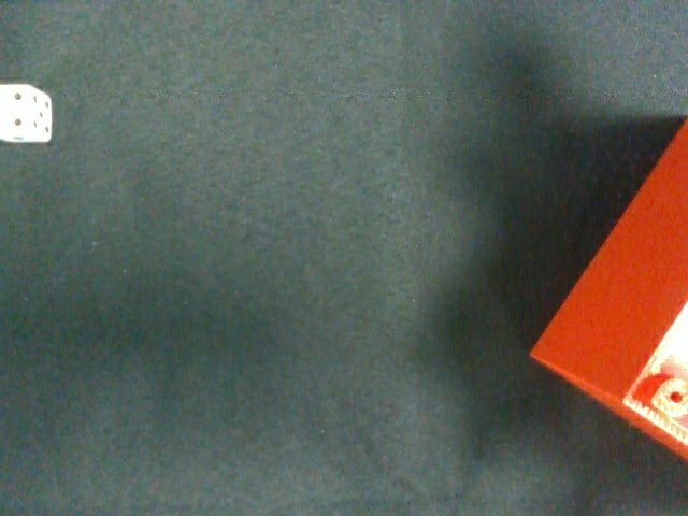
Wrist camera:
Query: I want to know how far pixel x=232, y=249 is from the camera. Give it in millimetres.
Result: 232mm
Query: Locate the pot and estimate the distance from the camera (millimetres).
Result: Not in this picture
